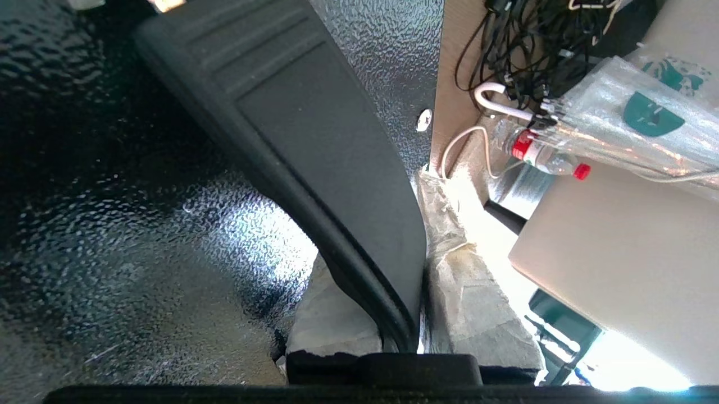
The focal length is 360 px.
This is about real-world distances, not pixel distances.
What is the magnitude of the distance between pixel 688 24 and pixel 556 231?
449 millimetres

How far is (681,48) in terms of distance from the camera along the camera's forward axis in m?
0.650

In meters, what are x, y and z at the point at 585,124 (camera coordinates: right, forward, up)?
(0.385, 0.611, 0.138)

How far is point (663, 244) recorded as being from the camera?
68.0 cm

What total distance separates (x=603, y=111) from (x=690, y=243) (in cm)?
31.5

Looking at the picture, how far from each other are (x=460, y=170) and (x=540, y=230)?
0.238m

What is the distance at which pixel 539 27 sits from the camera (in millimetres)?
694

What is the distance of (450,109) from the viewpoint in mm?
677

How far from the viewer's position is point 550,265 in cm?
80.6

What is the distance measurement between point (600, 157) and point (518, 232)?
0.322 metres

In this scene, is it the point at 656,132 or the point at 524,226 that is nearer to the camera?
the point at 656,132

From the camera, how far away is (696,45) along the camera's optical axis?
2.093 feet

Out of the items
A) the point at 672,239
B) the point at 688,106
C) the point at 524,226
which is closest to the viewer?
the point at 688,106

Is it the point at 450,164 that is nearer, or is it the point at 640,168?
the point at 640,168

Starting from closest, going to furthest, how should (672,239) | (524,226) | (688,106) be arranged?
(688,106) → (672,239) → (524,226)

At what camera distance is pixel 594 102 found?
59.0 centimetres

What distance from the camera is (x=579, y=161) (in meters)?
0.748

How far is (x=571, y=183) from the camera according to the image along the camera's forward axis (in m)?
0.794

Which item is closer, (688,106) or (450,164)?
(688,106)

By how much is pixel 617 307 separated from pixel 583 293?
0.061 m

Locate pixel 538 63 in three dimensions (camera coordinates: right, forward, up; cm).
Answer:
(37.6, 75.2, 29.8)

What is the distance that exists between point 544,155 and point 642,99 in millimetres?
205

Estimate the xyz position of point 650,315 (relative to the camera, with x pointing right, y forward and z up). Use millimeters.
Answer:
(558, 683, -212)
